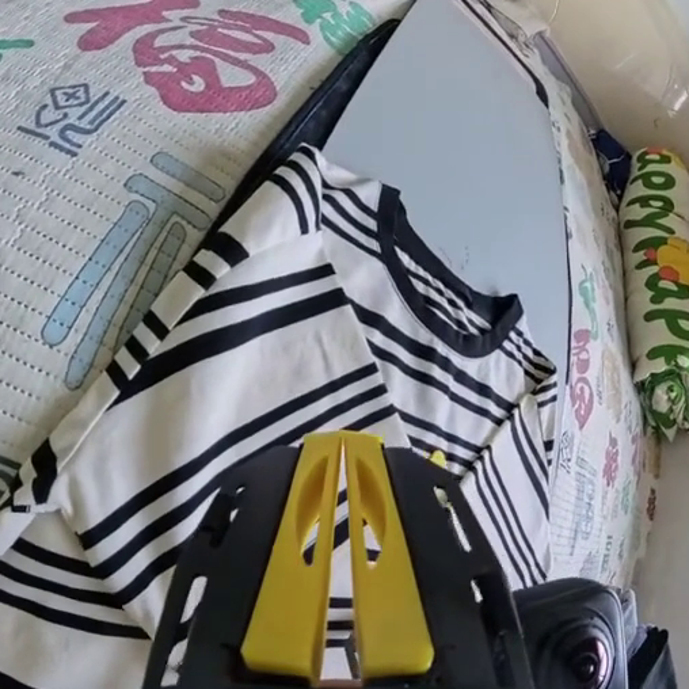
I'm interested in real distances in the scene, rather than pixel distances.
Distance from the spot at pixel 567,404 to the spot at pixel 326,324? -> 39.1 centimetres.
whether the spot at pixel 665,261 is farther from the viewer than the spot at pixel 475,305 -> Yes.
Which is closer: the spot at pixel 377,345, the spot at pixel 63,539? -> The spot at pixel 63,539.
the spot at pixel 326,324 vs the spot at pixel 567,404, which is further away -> The spot at pixel 567,404.
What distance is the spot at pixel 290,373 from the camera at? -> 20.3 centimetres.
